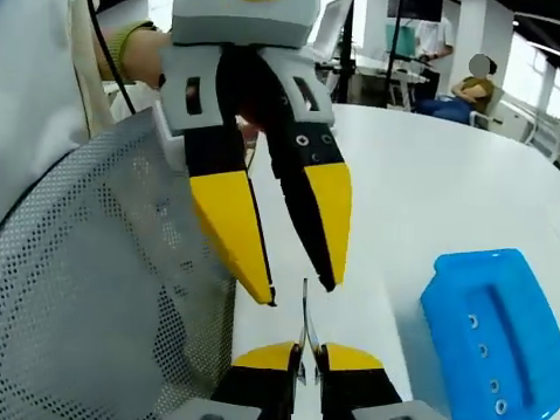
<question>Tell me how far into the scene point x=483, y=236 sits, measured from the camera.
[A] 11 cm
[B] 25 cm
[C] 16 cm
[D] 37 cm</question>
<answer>B</answer>
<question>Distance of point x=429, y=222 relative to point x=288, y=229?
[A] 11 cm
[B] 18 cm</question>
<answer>B</answer>
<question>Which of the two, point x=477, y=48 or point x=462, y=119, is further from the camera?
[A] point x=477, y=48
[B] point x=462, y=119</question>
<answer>A</answer>
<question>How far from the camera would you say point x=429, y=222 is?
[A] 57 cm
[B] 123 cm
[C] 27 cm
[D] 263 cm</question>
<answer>C</answer>
